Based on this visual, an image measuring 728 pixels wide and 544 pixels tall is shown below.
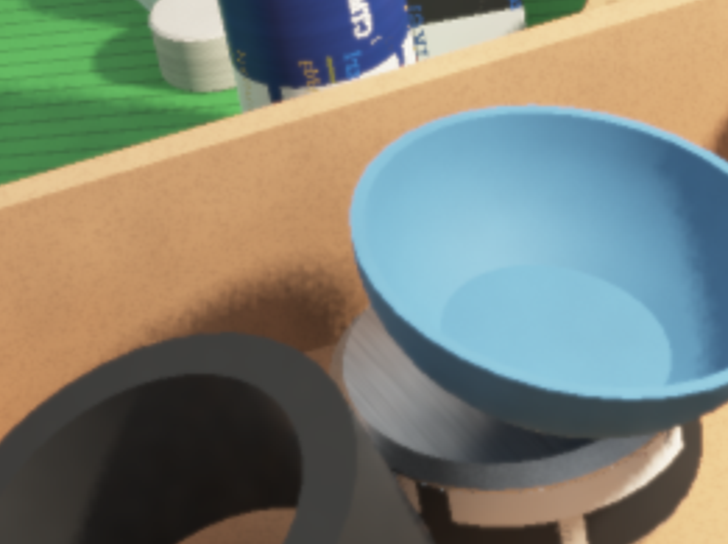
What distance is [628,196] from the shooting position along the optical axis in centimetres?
46.9

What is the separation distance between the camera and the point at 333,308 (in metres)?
0.522

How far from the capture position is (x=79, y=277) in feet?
1.617

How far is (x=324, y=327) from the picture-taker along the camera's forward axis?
0.525 m

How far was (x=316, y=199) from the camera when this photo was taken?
50.1cm

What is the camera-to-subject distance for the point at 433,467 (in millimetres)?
438
